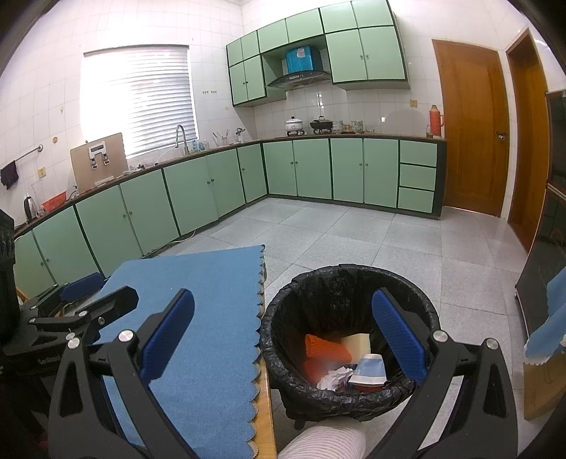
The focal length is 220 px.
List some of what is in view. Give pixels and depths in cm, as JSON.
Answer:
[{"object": "table", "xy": [265, 406], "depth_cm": 24.5}]

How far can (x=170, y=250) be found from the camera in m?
1.801

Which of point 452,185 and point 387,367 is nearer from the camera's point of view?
point 387,367

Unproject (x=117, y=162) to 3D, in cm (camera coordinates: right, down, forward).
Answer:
(-146.1, -59.2, 140.7)

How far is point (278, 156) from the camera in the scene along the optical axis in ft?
8.183

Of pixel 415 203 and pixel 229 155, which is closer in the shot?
pixel 415 203

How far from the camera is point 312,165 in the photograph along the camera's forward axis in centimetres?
228.6

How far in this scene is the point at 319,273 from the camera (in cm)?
48.0

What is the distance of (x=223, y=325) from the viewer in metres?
0.392

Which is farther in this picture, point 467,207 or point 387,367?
point 467,207

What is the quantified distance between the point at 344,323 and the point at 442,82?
254.5cm

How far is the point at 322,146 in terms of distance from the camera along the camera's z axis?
83.66 inches

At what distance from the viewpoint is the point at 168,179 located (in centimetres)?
169.0

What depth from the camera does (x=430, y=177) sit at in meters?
1.592

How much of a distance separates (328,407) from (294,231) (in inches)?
65.89

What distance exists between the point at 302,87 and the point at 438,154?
1897mm

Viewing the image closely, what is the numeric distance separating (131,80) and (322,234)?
256.7 cm

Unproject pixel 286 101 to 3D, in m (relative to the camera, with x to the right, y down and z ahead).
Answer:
(0.030, -1.784, 2.607)
